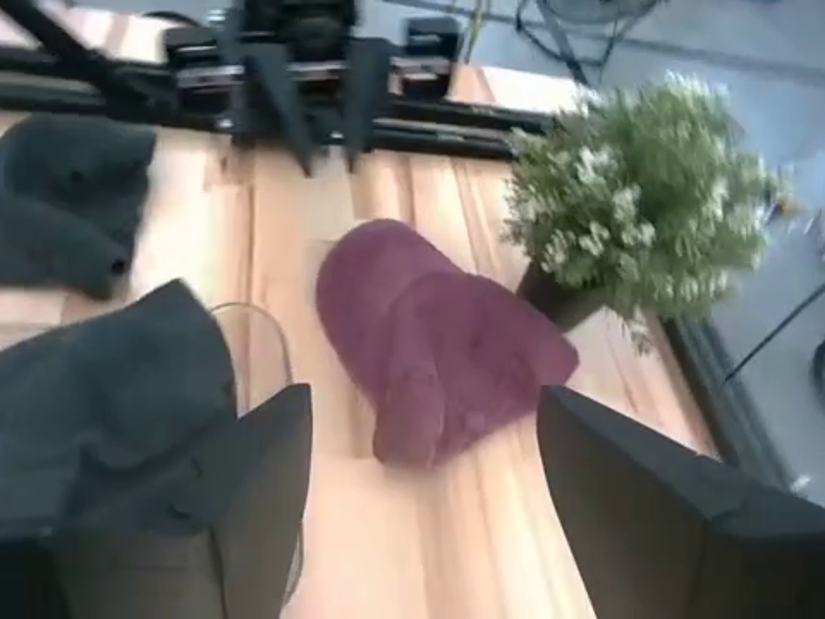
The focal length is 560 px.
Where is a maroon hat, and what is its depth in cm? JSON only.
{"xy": [432, 344], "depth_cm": 41.4}
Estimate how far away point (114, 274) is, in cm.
41.1
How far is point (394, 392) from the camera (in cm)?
39.1
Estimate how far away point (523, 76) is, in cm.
73.0
